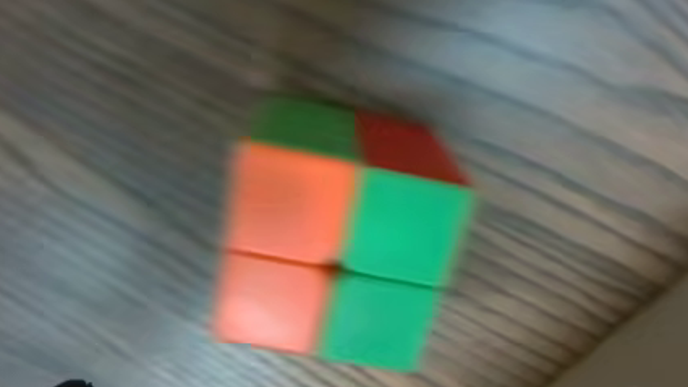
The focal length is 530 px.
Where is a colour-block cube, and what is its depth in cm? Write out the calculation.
Location: (352, 195)
Edges: (228, 214), (456, 253)
Apparent size = √((456 − 228)² + (253 − 214)²) = 231 px
Actual size ≈ 5.1 cm
Depth = focal length × actual size / apparent size = 530 × 5.1 / 231 = 11.7 cm
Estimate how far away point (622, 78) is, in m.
0.15
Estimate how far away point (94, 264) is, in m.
0.17
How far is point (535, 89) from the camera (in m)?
0.15
